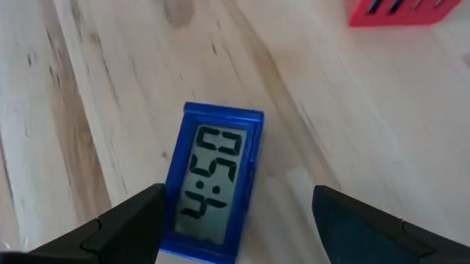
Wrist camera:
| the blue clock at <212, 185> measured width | 3.5 cm |
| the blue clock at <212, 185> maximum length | 6.2 cm |
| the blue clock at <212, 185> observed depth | 11.4 cm |
